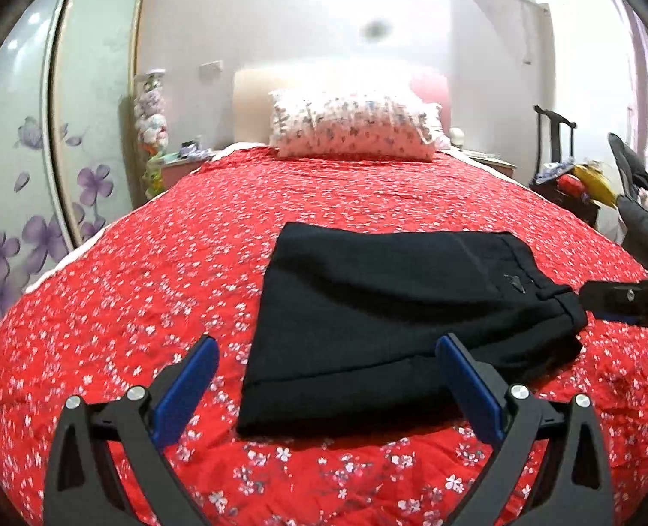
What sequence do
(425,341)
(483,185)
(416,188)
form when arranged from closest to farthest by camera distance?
(425,341)
(416,188)
(483,185)

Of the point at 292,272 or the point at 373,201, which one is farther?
the point at 373,201

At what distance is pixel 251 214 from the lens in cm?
52.3

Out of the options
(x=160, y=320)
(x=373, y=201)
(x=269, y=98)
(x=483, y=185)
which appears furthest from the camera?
(x=269, y=98)

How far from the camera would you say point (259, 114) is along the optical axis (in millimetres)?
1513

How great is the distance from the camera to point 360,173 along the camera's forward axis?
0.83 m

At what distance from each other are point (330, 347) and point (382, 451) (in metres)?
0.08

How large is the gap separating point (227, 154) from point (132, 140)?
3.541 feet

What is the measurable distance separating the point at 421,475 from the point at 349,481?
1.55 inches

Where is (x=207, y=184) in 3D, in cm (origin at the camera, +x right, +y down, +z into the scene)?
(-37.5, -25.3, 76.1)

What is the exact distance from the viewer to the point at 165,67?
134.4 centimetres

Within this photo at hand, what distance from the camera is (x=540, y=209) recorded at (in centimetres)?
57.6

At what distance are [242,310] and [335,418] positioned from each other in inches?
6.60

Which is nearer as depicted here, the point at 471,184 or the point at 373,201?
the point at 373,201

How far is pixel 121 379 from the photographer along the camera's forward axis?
16.5cm

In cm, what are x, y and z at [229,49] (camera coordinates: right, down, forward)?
(-69.5, -154.8, 134.9)

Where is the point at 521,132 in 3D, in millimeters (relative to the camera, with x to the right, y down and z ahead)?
(1692, -1132, 1576)

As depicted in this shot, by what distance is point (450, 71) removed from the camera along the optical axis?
4.665 feet

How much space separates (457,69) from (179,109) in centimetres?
214.2

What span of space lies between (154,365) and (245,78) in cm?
188.6

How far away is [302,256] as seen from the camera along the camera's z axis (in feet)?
0.86

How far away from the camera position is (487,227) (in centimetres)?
45.0

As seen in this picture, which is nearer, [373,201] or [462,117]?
[373,201]
